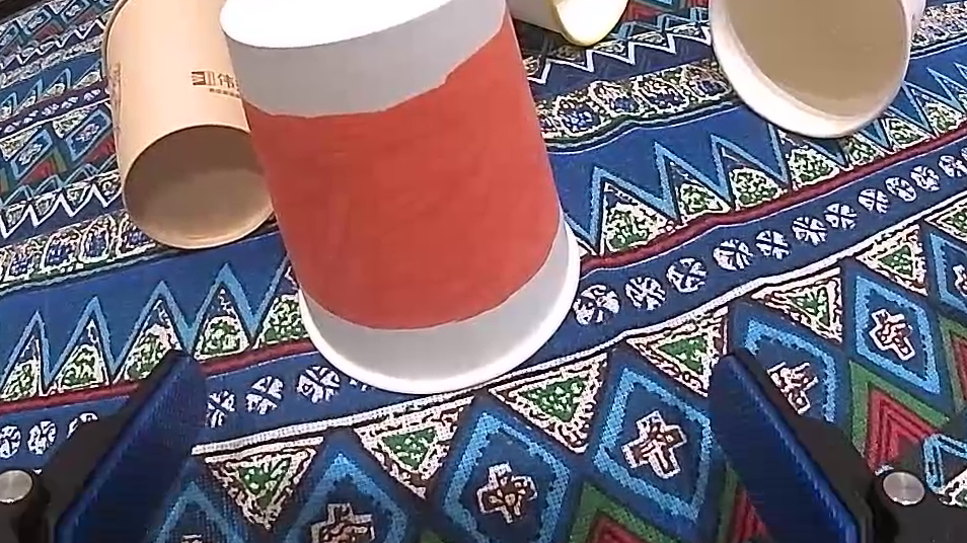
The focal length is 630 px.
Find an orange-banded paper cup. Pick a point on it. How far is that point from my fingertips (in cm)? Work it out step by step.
Where the fingertips would meet: at (452, 343), depth ~ 13.1 cm
Orange-banded paper cup: at (374, 49), depth ~ 9.5 cm
Ahead = object depth - fingertip depth = 9.5 - 13.1 = -3.6 cm
Right of the fingertips ~ -1.2 cm
Down from the fingertips ~ -5.5 cm
Total distance = sqrt(ahead**2 + right**2 + down**2) = sqrt((-3.6)**2 + (-1.2)**2 + (-5.5)**2) = 6.7 cm
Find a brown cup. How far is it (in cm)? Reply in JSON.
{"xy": [189, 167], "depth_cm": 17.3}
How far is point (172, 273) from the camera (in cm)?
18.8
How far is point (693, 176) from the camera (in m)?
0.186
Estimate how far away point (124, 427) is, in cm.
7.9
